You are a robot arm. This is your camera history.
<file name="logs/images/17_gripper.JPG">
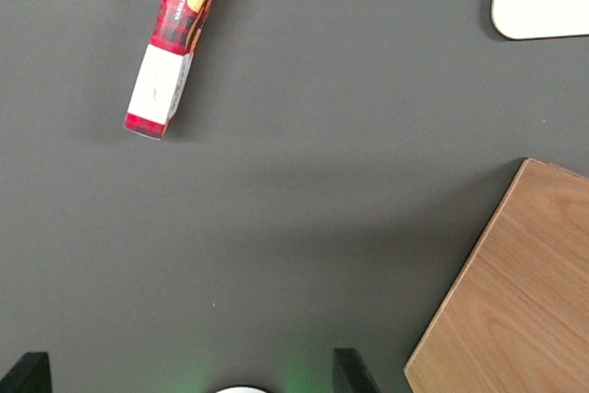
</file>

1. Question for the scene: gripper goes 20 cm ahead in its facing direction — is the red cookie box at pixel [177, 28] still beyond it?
yes
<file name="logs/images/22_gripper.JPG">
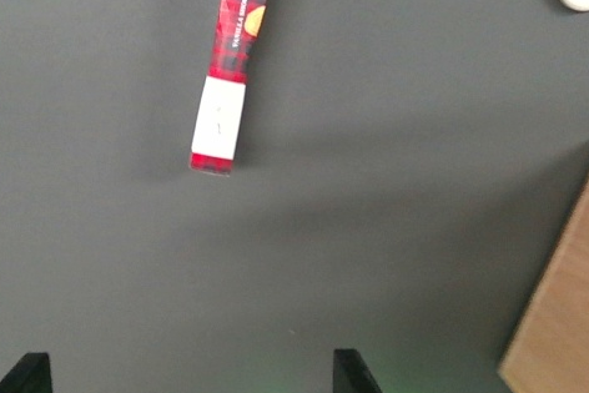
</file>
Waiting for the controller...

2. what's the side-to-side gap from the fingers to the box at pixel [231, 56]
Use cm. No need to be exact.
2 to the right
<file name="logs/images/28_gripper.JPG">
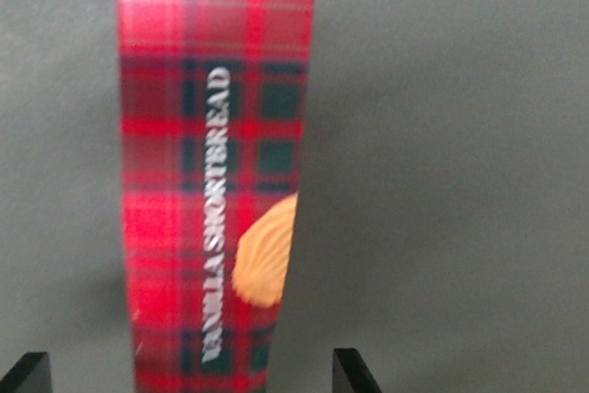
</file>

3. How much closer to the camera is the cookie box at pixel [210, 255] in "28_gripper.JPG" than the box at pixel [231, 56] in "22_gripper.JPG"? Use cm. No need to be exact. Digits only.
33
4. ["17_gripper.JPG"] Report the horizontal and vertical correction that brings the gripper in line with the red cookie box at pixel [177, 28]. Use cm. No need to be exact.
3 to the left / 16 up
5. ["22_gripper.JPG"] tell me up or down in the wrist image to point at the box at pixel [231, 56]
up
